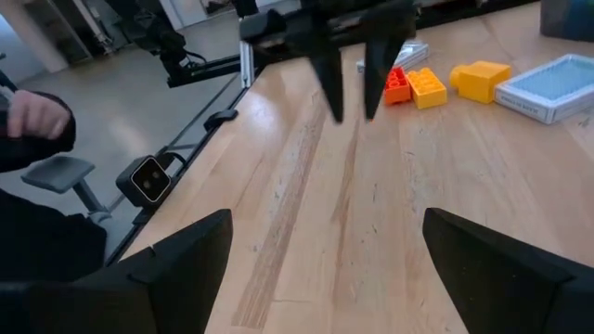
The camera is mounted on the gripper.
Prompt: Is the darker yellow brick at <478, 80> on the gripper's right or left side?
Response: right

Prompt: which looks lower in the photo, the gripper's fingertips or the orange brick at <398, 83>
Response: the gripper's fingertips

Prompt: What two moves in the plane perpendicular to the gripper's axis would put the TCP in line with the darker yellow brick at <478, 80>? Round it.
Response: 18 centimeters right / 3 centimeters up

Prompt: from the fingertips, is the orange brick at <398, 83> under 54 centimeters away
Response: yes

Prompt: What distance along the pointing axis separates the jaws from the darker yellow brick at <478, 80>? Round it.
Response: 24 centimeters

